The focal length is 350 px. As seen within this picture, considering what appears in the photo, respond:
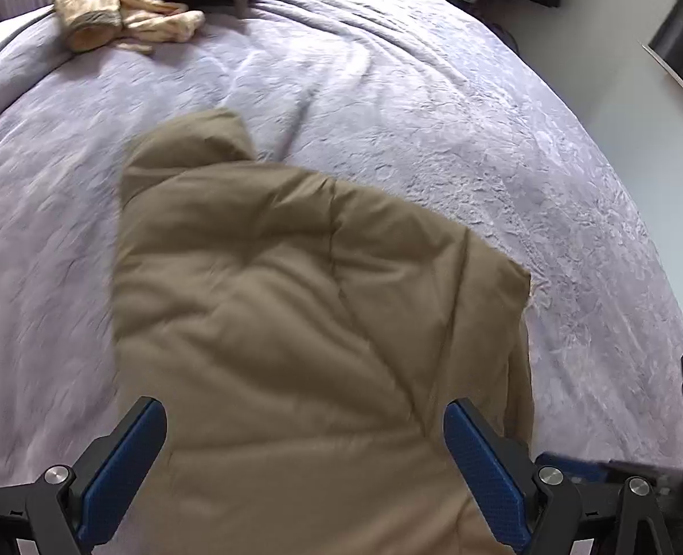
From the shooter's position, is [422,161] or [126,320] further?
[422,161]

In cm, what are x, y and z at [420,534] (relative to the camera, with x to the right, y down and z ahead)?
(5.1, 15.0, 16.8)

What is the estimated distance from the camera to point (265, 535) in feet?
0.486

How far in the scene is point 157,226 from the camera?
0.675 ft

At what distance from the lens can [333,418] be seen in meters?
0.178

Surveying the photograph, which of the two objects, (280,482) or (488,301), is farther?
(488,301)

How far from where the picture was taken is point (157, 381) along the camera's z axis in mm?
167

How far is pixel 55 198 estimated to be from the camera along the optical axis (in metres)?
0.313

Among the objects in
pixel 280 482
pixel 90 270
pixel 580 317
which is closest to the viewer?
pixel 280 482

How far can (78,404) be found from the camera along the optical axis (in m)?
0.226

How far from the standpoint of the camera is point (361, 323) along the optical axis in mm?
203

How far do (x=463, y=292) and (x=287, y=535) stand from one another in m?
0.168

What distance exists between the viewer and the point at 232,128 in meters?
0.255

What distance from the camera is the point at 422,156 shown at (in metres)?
0.458

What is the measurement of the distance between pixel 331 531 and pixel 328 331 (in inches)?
4.48

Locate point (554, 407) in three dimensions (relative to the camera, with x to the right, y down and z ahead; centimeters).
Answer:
(22.4, 12.8, 30.2)

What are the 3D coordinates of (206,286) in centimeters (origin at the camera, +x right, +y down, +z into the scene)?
(-7.7, 0.5, 19.4)

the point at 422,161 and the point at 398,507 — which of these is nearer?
the point at 398,507

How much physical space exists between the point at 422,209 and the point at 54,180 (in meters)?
0.421

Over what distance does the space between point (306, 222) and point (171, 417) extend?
5.50 inches

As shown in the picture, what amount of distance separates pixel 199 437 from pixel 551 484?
0.159 meters

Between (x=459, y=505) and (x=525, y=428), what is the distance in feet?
0.237

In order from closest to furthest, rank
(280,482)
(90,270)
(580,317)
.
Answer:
(280,482) < (90,270) < (580,317)
